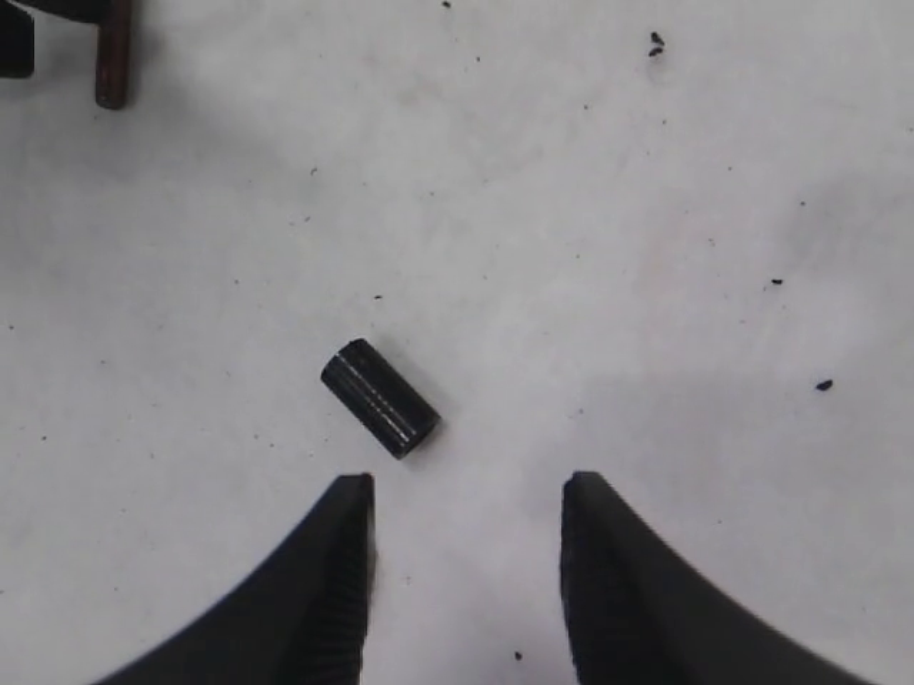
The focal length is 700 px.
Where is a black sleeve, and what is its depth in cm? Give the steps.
Position in the image: (380, 400)
Edges: (336, 352), (422, 442)
Size in the image = √((422 − 336)² + (442 − 352)²) = 124 px
Real size ≈ 3.6 cm
Distance = focal length × real size / size in the image = 700 × 3.6 / 124 = 20.3 cm
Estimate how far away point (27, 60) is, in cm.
22.9
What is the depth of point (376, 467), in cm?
21.2
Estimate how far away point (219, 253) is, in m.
0.225
